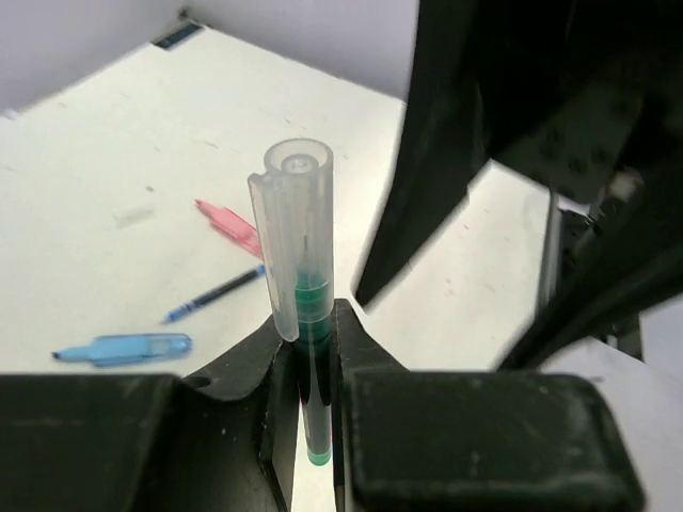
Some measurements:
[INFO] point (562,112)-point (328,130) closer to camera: point (562,112)
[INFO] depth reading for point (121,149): 538 mm
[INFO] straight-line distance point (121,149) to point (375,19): 460 mm
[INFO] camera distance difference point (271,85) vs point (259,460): 614 mm
